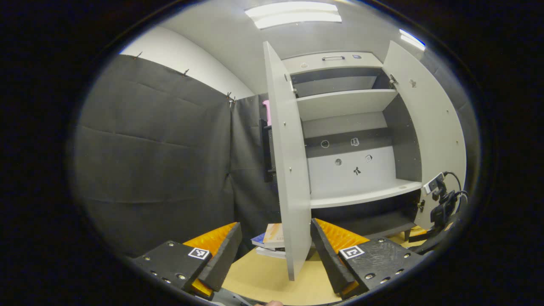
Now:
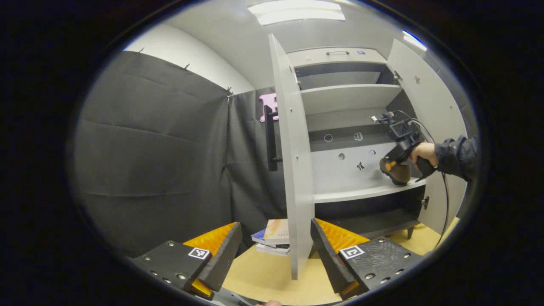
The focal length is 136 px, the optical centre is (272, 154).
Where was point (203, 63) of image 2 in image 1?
[202, 69]
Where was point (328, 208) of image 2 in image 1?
[324, 213]
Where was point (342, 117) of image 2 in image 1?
[339, 123]
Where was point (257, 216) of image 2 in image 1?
[259, 221]
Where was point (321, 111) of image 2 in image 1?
[318, 117]
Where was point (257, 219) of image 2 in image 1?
[259, 224]
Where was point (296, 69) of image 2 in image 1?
[291, 76]
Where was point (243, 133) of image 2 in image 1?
[243, 139]
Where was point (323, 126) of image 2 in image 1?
[319, 132]
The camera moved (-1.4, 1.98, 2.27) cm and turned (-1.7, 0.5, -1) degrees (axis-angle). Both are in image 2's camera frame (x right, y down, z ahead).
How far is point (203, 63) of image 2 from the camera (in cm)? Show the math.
In image 1: (202, 69)
Lens distortion: too large to triangulate
Depth by eye ≈ 126.4 cm
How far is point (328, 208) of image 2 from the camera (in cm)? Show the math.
In image 1: (324, 213)
Lens distortion: too large to triangulate
Depth by eye ≈ 60.8 cm
